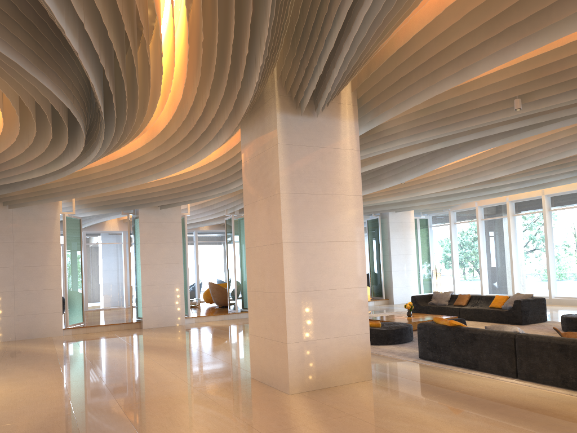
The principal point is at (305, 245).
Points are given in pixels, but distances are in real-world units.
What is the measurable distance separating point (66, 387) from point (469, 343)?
578cm

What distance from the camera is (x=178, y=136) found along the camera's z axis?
27.5 feet

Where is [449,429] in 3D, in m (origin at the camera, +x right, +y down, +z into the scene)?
(1.32, 1.69, 4.59)

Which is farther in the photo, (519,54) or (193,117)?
(193,117)

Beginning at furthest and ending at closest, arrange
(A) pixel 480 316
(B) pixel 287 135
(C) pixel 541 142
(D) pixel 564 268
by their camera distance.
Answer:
(D) pixel 564 268 → (A) pixel 480 316 → (C) pixel 541 142 → (B) pixel 287 135

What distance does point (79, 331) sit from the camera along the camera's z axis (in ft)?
46.1

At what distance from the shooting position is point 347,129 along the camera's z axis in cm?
680

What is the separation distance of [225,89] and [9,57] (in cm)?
280

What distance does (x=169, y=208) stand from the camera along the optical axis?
15148mm

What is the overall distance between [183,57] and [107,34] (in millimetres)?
1162

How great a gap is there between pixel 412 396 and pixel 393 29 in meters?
4.04

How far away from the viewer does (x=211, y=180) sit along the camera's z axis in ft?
39.1

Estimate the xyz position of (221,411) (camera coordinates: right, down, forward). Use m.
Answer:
(-0.94, 1.85, 5.57)

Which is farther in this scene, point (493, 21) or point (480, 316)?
point (480, 316)

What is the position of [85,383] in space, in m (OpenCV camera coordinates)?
(-3.28, 2.05, 7.43)

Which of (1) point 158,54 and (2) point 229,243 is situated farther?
(2) point 229,243

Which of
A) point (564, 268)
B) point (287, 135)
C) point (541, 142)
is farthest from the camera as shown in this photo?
point (564, 268)

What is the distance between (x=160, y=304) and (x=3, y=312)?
13.2 feet

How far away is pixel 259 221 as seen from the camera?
6850 mm

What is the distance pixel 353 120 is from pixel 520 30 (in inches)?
102

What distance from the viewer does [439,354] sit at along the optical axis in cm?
750

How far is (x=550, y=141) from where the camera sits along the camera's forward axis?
9.90m

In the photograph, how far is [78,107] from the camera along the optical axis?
20.0 ft
